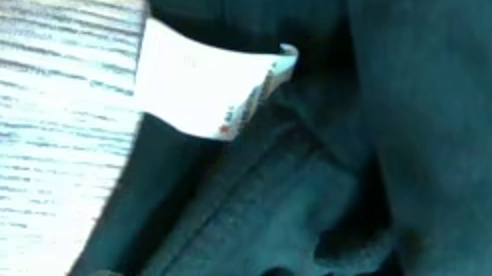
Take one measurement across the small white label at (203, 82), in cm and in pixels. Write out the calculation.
True size ≈ 3.0 cm
Edge pixels: (138, 70), (267, 95)
Size in pixels = sqrt((267 - 138)^2 + (95 - 70)^2) = 131 px
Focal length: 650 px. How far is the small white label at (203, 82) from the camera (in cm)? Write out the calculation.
Depth = focal length * true size / size in pixels = 650 * 3.0 / 131 = 14.9 cm
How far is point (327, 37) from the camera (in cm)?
14.9
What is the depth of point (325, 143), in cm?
15.5
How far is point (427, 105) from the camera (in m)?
0.151
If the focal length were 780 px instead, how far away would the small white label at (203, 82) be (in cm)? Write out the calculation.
Depth = focal length * true size / size in pixels = 780 * 3.0 / 131 = 17.9 cm
